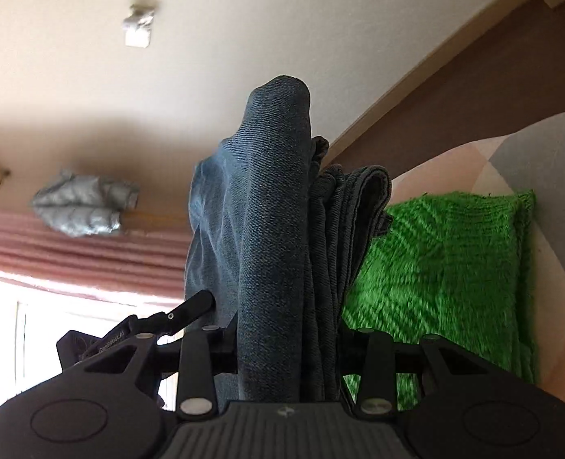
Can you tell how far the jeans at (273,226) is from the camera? 10 cm.
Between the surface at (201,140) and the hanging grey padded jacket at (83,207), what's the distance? 73 cm.
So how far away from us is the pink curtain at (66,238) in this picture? 152 cm.
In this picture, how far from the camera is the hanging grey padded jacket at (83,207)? 137 cm.
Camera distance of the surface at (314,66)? 99 cm.
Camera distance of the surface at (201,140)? 140 cm.
